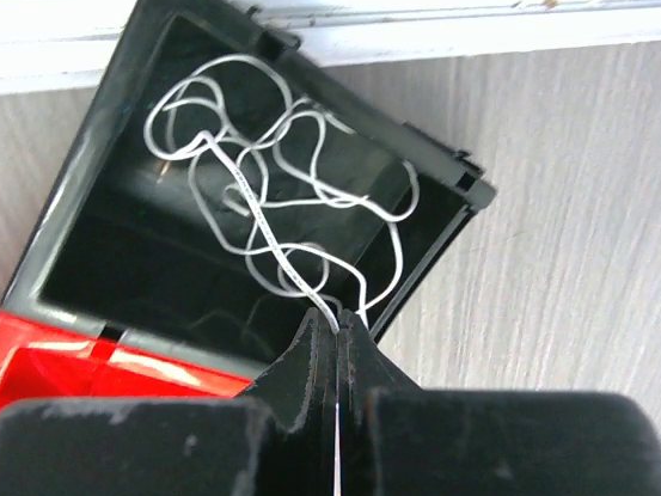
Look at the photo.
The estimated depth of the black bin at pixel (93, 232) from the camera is 224 mm.
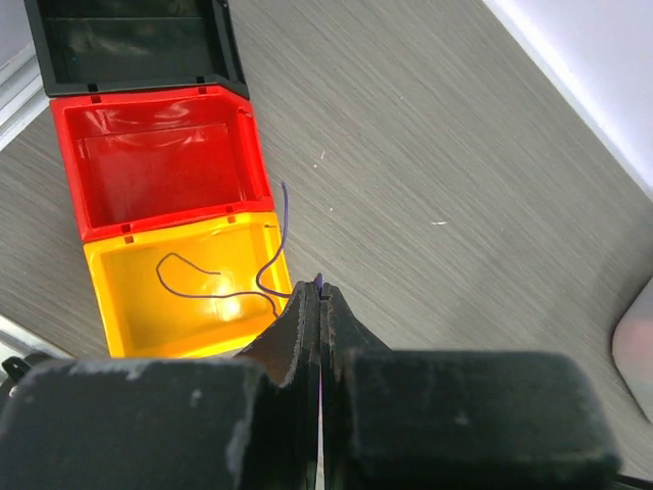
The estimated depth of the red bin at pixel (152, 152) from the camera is 418 mm.
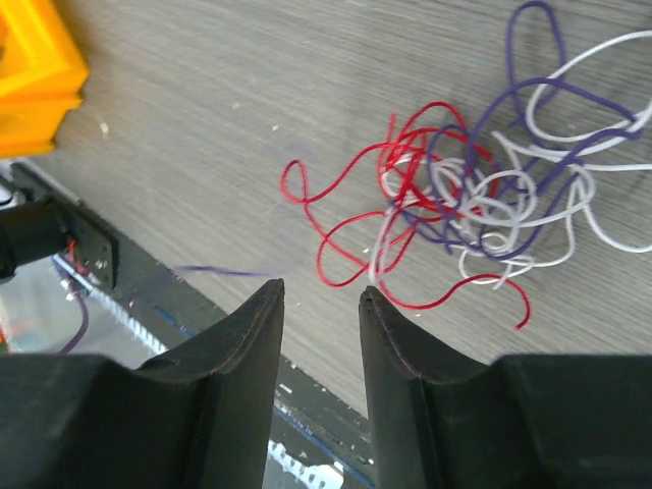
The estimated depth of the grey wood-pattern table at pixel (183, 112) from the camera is 289 mm.
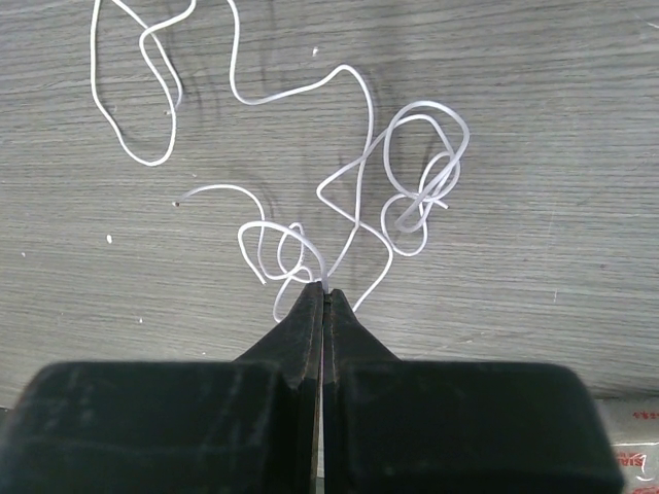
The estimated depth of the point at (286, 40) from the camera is 176 mm.
